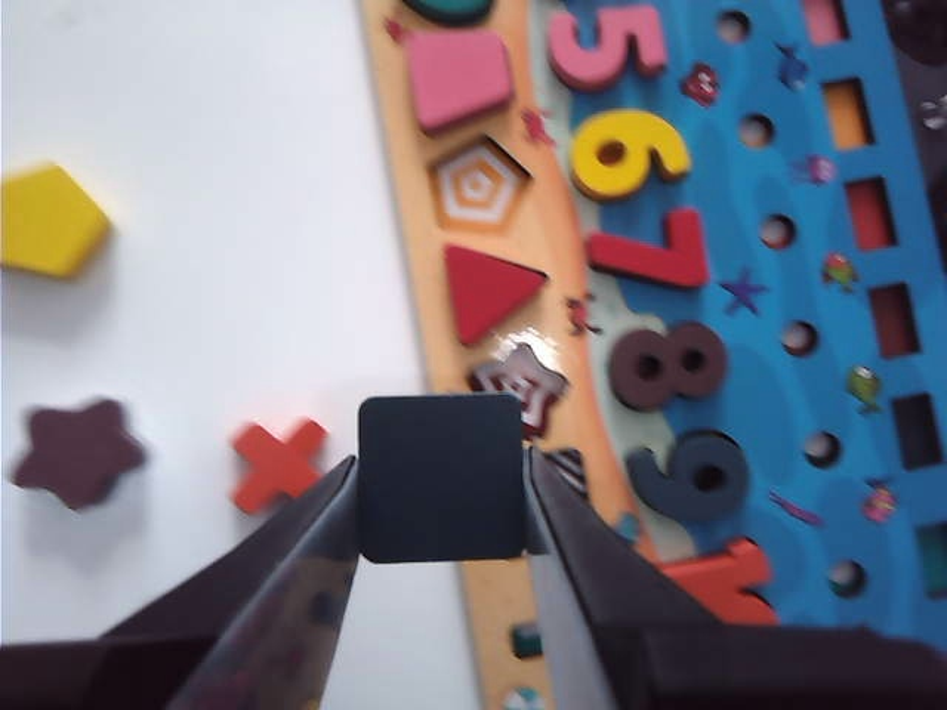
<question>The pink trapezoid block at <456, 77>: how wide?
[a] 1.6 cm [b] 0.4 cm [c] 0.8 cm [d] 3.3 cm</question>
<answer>d</answer>
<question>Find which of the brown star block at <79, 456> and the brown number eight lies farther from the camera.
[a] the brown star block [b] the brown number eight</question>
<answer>b</answer>
